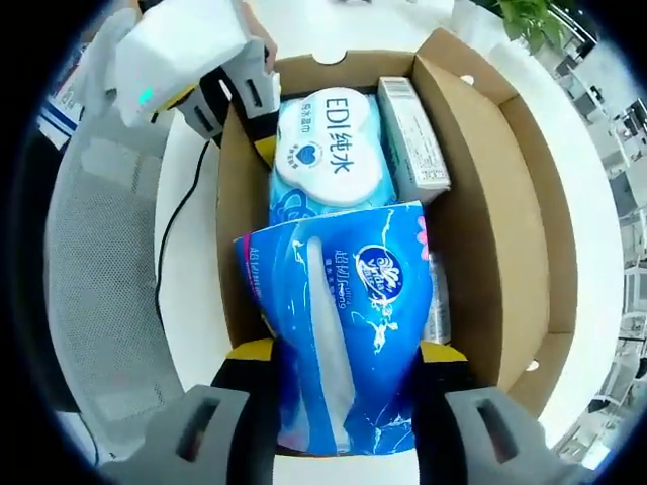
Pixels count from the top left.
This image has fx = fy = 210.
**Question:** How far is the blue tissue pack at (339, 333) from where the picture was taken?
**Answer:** 3.1 inches

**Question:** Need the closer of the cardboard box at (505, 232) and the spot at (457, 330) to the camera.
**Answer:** The cardboard box at (505, 232)

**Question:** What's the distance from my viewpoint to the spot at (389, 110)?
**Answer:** 5.6 inches

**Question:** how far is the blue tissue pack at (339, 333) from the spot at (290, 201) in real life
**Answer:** 3.7 inches

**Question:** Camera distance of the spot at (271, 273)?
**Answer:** 3.4 inches

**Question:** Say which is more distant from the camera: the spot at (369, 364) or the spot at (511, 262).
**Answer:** The spot at (511, 262)

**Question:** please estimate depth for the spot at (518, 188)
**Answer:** 5.1 inches

